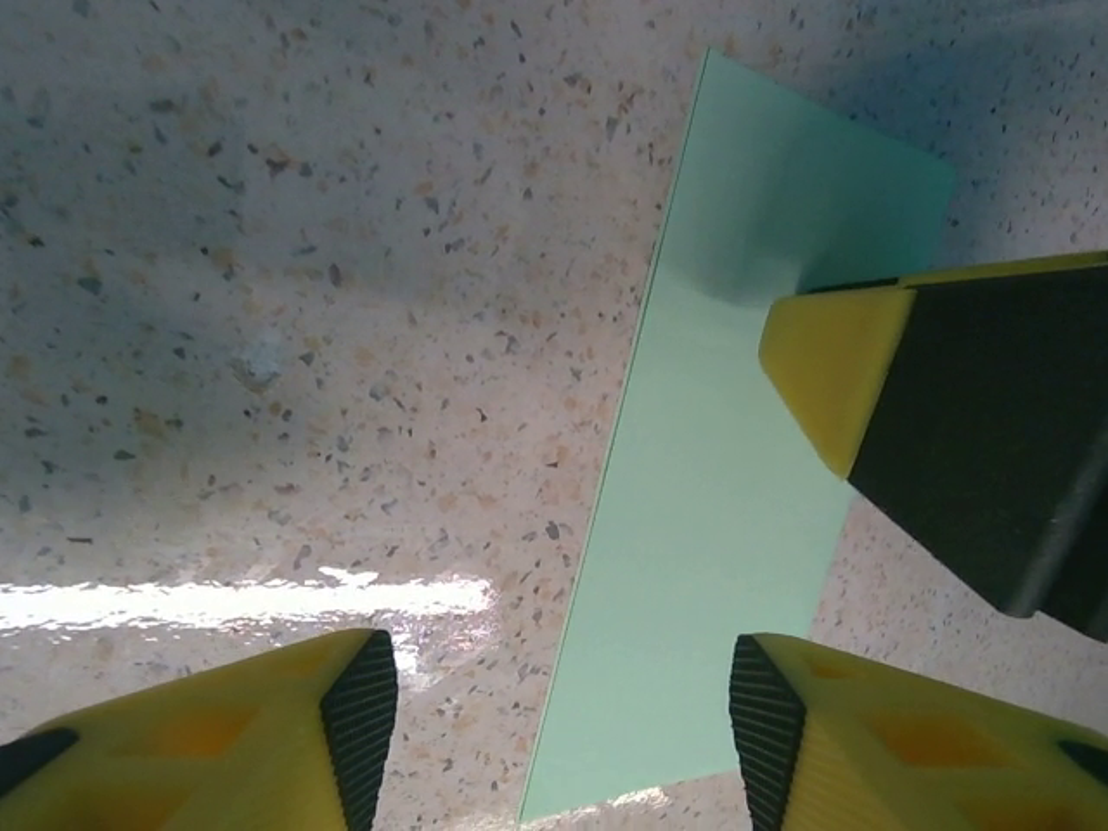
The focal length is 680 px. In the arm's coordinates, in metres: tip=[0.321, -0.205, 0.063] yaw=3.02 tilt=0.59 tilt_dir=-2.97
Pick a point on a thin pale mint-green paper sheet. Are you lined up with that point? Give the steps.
Thin pale mint-green paper sheet: at (717, 518)
Spot straight below the gripper: (424, 517)
Error right in the picture ≈ 0.080 m
Error up in the picture ≈ -0.021 m
Picture right, in the arm's axes = (cos(yaw), sin(yaw)) = (cos(3.02), sin(3.02)) = (-0.993, 0.121)
Picture up, in the arm's axes = (-sin(yaw), cos(yaw)) = (-0.121, -0.993)
Move = error right * picture right + error up * picture up = 0.080 * (-0.993, 0.121) + (-0.021) * (-0.121, -0.993) = (-0.077, 0.031) m
Target = tip + move = (0.321, -0.205) + (-0.077, 0.031) = (0.244, -0.174) m
Length of the move = sqrt((-0.077)^2 + 0.031^2) = 0.083 m
Lined up (within 0.02 m)? 0.083 >= 0.02, so no
